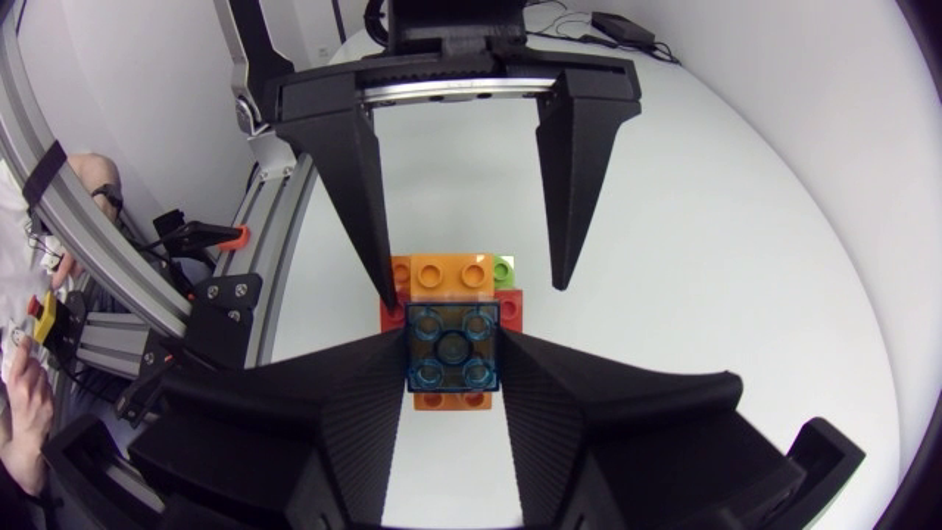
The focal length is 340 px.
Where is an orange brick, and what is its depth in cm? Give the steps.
Position in the image: (452, 277)
Opposite edges: (411, 277), (492, 277)
Span in pixels = 492 - 411 = 81 px
Physical span ≈ 3.1 cm
Depth = focal length · physical span / span in pixels = 340 · 3.1 / 81 = 13.0 cm
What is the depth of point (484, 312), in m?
0.114
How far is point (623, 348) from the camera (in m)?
0.257
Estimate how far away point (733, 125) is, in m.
0.493
